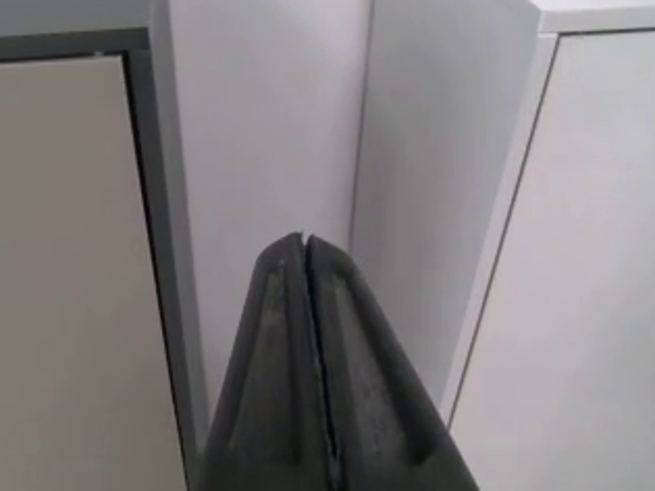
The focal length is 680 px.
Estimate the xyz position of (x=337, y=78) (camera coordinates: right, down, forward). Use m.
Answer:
(0.007, -0.140, 0.588)

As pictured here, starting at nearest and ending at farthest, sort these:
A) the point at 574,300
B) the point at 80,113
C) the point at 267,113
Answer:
the point at 80,113, the point at 574,300, the point at 267,113

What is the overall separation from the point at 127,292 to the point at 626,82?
0.853 ft

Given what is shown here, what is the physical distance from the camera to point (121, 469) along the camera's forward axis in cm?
43.8

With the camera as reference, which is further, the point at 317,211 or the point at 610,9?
the point at 317,211

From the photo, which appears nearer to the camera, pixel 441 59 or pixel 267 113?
pixel 441 59

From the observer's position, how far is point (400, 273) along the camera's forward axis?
52.9 cm

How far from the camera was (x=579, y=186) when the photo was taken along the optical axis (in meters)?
0.362

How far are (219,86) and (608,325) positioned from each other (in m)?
0.348

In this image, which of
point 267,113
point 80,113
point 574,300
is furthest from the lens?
point 267,113

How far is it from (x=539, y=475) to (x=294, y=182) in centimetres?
32.4

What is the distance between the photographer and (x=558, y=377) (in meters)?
0.459

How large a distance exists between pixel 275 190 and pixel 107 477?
0.309 m

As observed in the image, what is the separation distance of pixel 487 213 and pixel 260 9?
0.905 ft

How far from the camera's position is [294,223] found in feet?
2.202

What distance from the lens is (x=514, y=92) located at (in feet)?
1.080

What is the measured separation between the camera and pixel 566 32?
309 mm

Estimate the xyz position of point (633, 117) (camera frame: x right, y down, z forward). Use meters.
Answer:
(0.143, -0.060, 0.342)

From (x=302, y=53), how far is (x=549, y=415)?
13.24 inches

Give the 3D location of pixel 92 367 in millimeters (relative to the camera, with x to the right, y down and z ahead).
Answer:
(-135, 70, 376)

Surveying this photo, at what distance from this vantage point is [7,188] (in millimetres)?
301

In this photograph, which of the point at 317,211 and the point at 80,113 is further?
the point at 317,211

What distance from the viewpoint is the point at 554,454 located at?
0.515 meters
